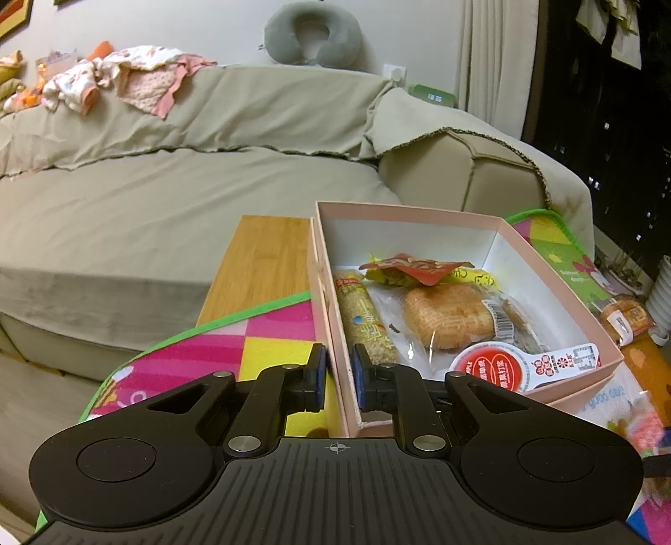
At what distance from the camera does the point at (298,140) appear in centimetres?
Answer:
90.6 cm.
Next: the point at (552,99) or the sofa near (168,218), which is closer to the camera?
Answer:
The sofa near (168,218).
Measure the sofa near (168,218) to the point at (370,306), straight line. (in centimetres)
Answer:
45.3 cm.
Depth comparison between the point at (490,55) and the point at (370,306): which is farther?
Answer:
The point at (490,55).
Measure the point at (552,99) to the point at (490,55), straight line. (in centimetres)
Answer:
21.4 cm.
Need depth of the point at (457,284) from the camera. (in centimetres)
Answer:
25.2 cm.
depth from camera for the point at (264,105)
(in centimetres)
Answer:
84.9 cm.
